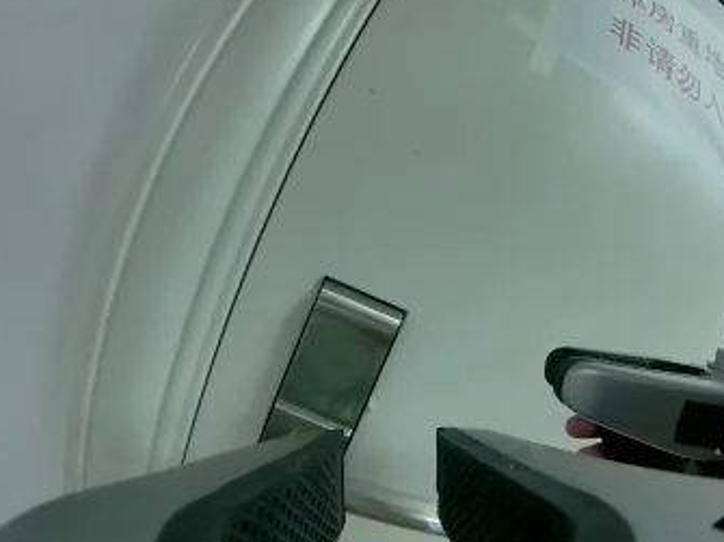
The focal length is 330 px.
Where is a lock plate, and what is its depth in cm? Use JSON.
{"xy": [331, 359], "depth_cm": 24.5}
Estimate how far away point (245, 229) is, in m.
0.24
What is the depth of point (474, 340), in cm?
25.6
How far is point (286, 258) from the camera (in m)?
0.25
